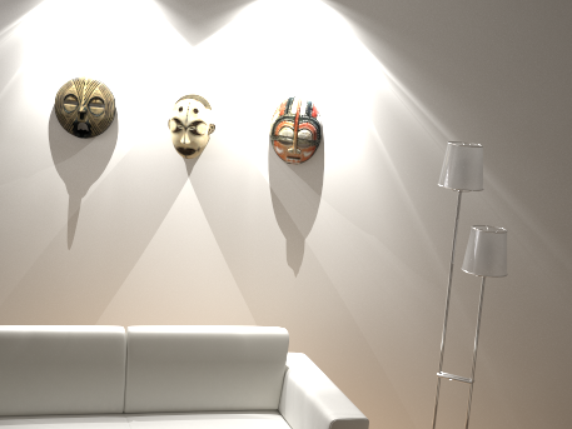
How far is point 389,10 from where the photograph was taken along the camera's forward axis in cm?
533

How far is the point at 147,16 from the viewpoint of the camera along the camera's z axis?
18.1 ft

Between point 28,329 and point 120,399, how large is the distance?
490mm

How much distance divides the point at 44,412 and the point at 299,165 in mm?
1714

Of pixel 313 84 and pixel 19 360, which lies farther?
pixel 313 84

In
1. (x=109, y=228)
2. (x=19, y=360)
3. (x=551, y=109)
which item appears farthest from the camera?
(x=109, y=228)

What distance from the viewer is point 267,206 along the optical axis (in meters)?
5.57

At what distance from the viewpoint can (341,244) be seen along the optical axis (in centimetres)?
555

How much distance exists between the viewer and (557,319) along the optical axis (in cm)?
543

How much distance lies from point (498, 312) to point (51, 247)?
231cm

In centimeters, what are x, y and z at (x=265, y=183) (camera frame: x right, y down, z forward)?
(-10, -16, 556)

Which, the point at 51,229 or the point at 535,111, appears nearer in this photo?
the point at 535,111

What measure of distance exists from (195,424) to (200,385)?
207 millimetres

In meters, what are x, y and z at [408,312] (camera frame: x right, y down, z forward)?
(0.62, 0.49, 5.55)

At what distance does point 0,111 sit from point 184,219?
1096 mm

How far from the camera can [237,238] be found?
5.62 meters

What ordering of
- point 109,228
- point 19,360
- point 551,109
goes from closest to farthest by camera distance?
point 19,360, point 551,109, point 109,228

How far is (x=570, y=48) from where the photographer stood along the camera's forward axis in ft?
17.1

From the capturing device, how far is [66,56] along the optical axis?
5612 mm

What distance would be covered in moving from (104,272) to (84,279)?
0.11m

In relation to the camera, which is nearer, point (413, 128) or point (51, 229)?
point (413, 128)

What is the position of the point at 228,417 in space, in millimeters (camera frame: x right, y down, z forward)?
(-245, 875, 4854)

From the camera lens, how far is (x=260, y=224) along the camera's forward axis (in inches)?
220
